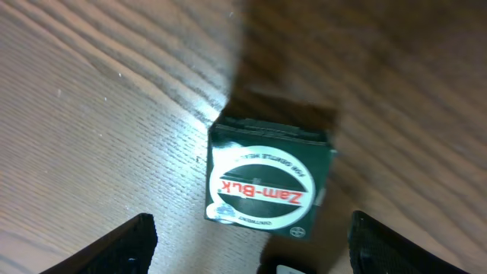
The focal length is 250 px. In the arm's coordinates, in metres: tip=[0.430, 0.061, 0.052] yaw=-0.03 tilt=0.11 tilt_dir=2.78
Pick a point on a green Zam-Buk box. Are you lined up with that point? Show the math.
Green Zam-Buk box: at (265, 183)
Where the gripper would land: (250, 175)
Gap right in the picture ≈ 0.007 m
Gap up in the picture ≈ -0.005 m
Picture right, in the arm's axes = (cos(yaw), sin(yaw)) = (cos(-0.03), sin(-0.03)) = (1.000, -0.030)
Picture up, in the arm's axes = (-sin(yaw), cos(yaw)) = (0.030, 1.000)
Move = gap right * picture right + gap up * picture up = 0.007 * (1.000, -0.030) + (-0.005) * (0.030, 1.000) = (0.007, -0.005) m
Target = tip + move = (0.430, 0.061) + (0.007, -0.005) = (0.437, 0.056) m
Distance to move = sqrt(0.007^2 + (-0.005)^2) = 0.009 m
Lined up (within 0.02 m)? 0.009 < 0.02, so yes
